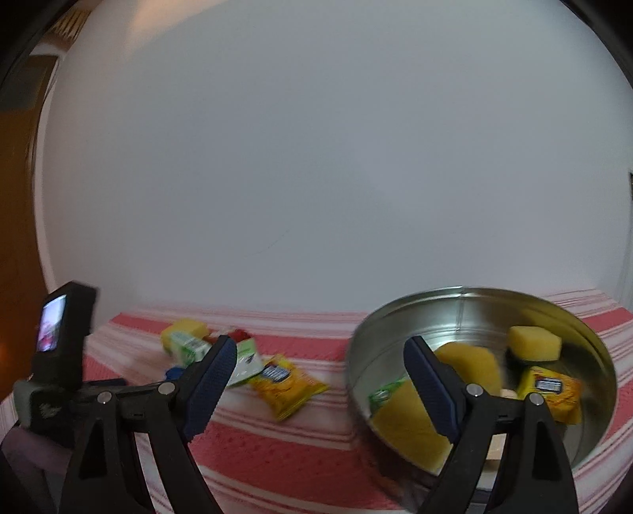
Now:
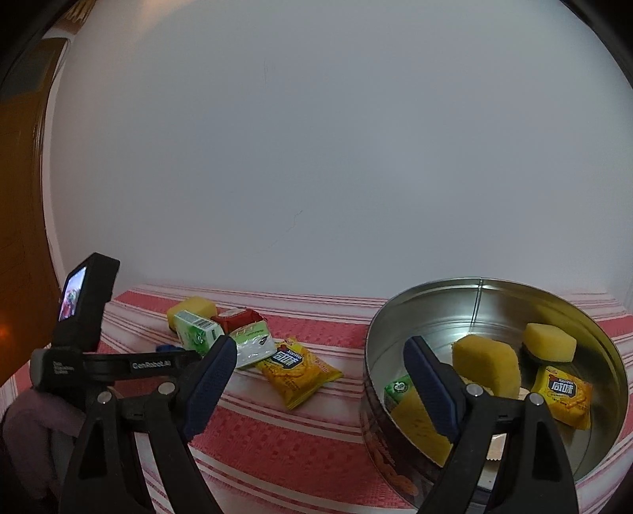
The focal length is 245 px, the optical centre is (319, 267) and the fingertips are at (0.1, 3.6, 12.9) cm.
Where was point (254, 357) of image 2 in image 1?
[243, 374]
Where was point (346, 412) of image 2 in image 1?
[333, 421]
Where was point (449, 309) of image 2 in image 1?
[431, 319]
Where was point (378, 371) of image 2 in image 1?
[363, 382]
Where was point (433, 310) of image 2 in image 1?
[415, 322]
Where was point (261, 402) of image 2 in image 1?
[252, 416]
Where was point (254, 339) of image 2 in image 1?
[242, 357]
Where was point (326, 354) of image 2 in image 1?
[312, 368]
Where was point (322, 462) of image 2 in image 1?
[312, 468]
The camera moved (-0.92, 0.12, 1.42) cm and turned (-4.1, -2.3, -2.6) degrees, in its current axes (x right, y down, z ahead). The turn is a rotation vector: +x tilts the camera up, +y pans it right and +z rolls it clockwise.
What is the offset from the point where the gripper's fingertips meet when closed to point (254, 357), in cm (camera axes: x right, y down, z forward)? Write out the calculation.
In image 1: (243, 374)
Lens distortion: too large to triangulate
Depth ≈ 22.6 cm
Right of the camera ≈ -6.5 cm
Down from the camera ≈ 8.9 cm
From the fingertips = (right, down, depth) − fingertips = (-6.5, 8.9, 22.6) − (0.1, 3.6, 12.9) = (-6.6, 5.3, 9.7) cm
Between the fingers? no
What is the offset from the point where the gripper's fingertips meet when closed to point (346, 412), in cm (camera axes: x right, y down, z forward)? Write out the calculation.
In image 1: (333, 421)
Lens distortion: too large to triangulate
Depth ≈ 18.7 cm
Right of the camera ≈ 2.4 cm
Down from the camera ≈ 12.7 cm
From the fingertips = (right, down, depth) − fingertips = (2.4, 12.7, 18.7) − (0.1, 3.6, 12.9) = (2.3, 9.1, 5.8) cm
Between the fingers? no
